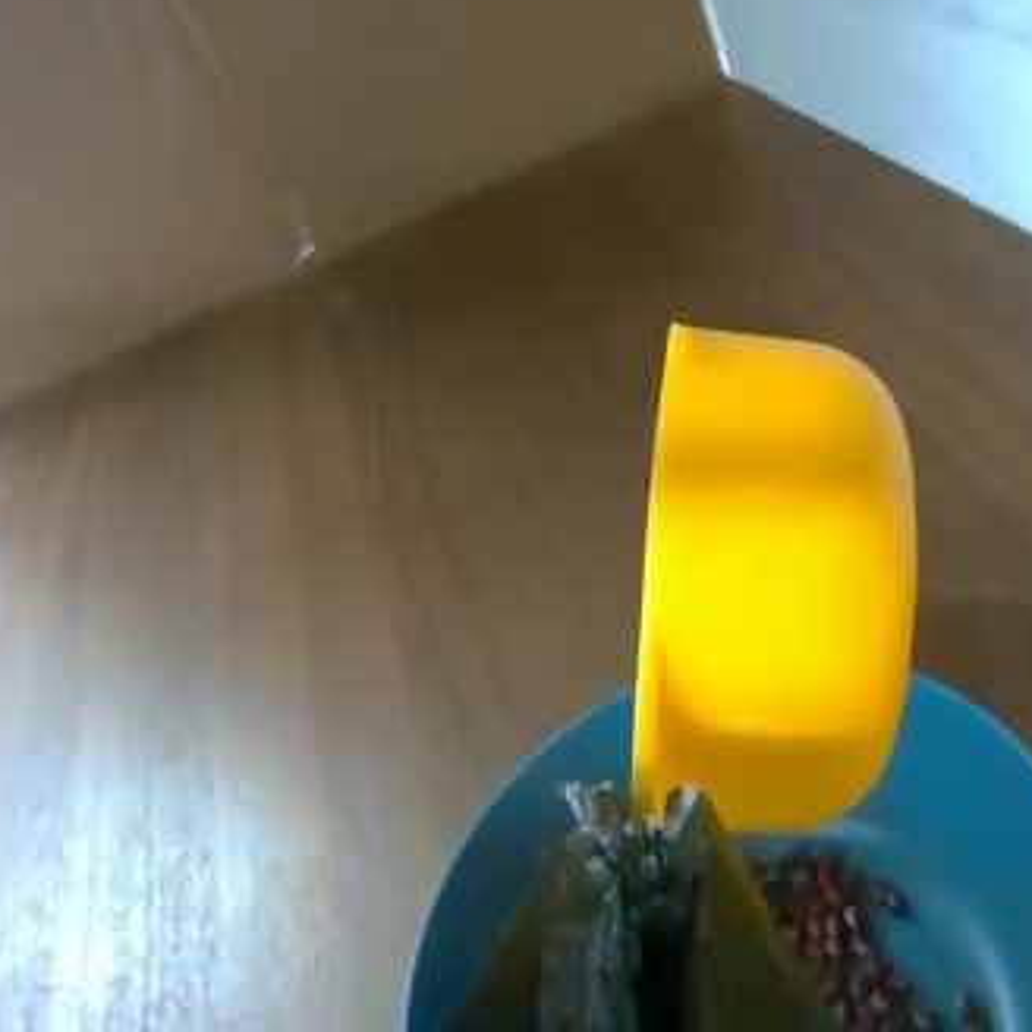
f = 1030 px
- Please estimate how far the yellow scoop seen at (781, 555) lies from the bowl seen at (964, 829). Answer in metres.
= 0.202
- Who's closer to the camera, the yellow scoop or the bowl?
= yellow scoop
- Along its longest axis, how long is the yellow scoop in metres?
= 0.056
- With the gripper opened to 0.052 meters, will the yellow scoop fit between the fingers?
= Yes.
